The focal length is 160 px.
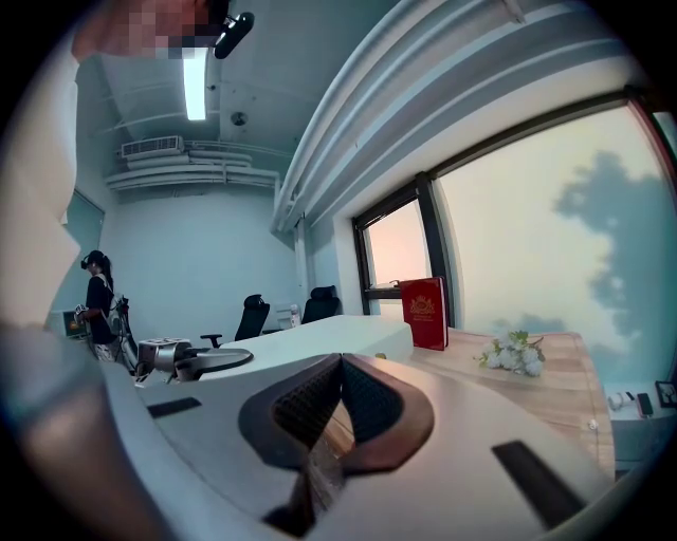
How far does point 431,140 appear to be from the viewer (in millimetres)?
698

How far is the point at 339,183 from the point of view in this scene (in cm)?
148.0

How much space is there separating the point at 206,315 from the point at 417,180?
2909mm

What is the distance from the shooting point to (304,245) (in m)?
2.162

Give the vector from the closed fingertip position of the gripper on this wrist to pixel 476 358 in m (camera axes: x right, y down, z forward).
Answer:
(0.438, 0.223, 0.268)

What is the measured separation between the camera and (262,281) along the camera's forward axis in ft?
7.450

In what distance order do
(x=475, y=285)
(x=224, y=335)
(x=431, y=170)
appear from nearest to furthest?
(x=475, y=285), (x=431, y=170), (x=224, y=335)

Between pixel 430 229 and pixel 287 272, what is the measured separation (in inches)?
82.14

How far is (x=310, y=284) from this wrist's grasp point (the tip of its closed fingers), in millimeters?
2193

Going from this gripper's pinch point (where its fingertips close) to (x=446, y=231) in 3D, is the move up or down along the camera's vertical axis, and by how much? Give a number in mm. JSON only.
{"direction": "up", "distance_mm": 338}

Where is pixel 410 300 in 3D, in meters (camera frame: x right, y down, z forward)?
(0.285, 0.117, 0.607)

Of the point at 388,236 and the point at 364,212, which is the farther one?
the point at 364,212

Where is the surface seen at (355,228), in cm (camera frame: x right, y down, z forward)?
(18.5, -49.9, 181.3)

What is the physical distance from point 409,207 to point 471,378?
1.292 m

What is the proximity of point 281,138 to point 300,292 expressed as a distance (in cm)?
240.7

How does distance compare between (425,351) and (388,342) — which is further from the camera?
(425,351)

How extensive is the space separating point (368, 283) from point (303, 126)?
2421 mm

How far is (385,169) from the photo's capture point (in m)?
1.027

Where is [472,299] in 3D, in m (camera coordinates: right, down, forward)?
(0.881, 0.187, 0.878)

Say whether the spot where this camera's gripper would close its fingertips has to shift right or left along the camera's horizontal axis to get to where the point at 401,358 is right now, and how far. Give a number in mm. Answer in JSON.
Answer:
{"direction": "right", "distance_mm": 110}

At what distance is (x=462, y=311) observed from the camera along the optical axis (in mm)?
933

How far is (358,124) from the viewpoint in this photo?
30.63 inches

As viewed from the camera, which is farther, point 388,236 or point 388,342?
point 388,236

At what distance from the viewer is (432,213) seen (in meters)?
1.000

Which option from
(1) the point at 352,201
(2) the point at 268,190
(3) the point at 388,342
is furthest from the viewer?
(2) the point at 268,190

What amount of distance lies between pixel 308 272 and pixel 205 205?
196.2 centimetres

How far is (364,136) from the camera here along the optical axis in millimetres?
947
